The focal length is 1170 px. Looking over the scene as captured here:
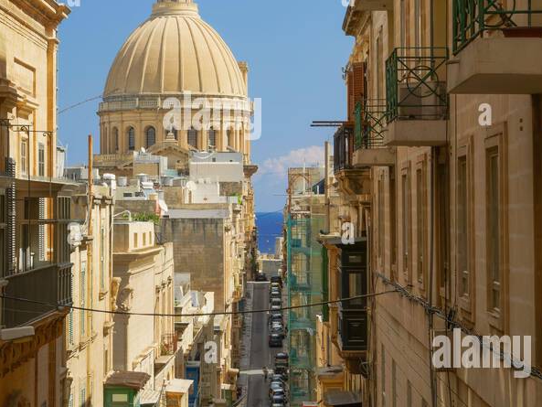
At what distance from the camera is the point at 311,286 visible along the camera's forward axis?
55106mm

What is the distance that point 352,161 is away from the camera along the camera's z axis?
24978 mm

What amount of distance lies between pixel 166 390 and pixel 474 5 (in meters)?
42.7

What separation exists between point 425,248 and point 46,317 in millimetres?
7220

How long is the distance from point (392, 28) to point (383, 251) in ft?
16.2

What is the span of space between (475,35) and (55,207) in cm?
1539

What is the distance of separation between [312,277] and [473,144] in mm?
42257

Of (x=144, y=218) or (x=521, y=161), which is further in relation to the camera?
(x=144, y=218)

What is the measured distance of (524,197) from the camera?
412 inches

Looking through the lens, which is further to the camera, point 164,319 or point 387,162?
point 164,319

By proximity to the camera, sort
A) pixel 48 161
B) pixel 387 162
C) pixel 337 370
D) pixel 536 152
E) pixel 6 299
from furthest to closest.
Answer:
pixel 337 370
pixel 48 161
pixel 387 162
pixel 6 299
pixel 536 152

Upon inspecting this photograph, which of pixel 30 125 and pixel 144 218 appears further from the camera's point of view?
pixel 144 218

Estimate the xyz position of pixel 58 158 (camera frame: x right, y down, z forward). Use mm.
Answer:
(-5230, -1102, 28595)

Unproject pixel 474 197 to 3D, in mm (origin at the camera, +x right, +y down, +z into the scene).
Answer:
(2218, -73, 12885)

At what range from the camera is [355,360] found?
98.6ft

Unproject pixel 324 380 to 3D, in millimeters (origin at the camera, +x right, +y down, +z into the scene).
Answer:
(1792, 5930, 39556)

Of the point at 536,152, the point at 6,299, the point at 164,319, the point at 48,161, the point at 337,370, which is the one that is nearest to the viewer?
the point at 536,152

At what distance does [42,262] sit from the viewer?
22.0 meters

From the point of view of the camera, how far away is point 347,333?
28270mm

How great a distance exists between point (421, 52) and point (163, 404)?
33432mm

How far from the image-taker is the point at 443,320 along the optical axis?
15.1 metres

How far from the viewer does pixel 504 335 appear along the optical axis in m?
11.3

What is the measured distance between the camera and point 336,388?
3981cm
